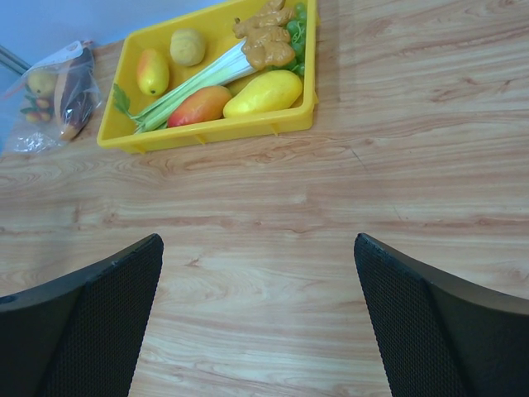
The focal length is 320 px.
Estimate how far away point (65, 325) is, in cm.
7.5
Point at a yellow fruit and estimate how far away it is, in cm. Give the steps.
Pixel: (153, 69)
Opposite edges: (137, 72), (169, 72)
Apparent size = 169 − 137 = 32 px
Actual size ≈ 5.5 cm
Distance from the camera = focal length × actual size ÷ apparent size = 320 × 5.5 ÷ 32 = 55.0 cm
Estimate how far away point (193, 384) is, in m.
0.400
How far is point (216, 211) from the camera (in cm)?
47.3
